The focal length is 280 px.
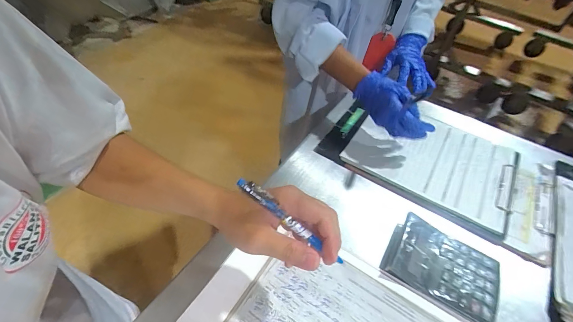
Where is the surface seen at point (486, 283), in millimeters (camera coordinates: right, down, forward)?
(278, 170, 386)

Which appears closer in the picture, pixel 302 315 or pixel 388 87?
pixel 302 315

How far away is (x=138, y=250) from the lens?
124.6cm

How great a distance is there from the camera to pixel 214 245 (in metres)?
0.42

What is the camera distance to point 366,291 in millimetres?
375

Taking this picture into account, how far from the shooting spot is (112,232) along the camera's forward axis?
1.27m

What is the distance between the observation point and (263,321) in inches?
13.79

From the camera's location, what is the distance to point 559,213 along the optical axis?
482 mm

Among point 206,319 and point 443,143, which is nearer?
point 206,319

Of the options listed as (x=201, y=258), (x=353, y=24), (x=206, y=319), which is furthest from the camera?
(x=353, y=24)

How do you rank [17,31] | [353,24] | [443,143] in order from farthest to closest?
[353,24] → [443,143] → [17,31]

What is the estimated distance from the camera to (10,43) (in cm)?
20.6

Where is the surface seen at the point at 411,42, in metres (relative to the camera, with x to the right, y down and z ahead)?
(0.308, -0.291, 0.680)

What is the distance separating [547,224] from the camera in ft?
1.53

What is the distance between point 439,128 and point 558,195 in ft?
0.76

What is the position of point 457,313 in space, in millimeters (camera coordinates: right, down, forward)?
(224, 200, 363)

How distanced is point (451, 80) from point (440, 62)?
0.613ft

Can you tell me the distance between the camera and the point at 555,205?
0.49 meters

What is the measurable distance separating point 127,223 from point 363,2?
4.265 ft

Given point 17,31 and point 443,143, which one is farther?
point 443,143

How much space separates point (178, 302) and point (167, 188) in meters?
0.17

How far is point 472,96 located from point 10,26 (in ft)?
9.21

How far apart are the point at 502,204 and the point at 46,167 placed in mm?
656
